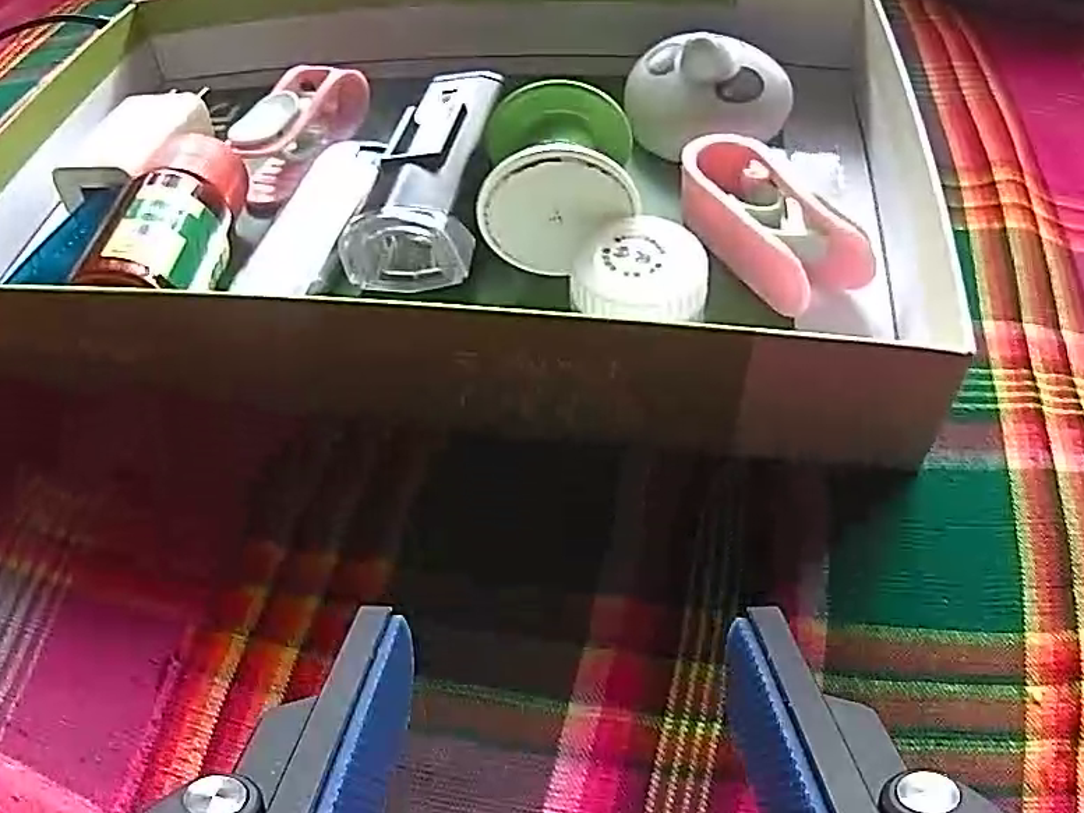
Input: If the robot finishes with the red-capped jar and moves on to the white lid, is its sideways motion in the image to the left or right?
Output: right
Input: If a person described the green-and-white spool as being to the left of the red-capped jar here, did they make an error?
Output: yes
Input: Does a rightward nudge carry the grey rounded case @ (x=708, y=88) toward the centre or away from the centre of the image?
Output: away from the centre
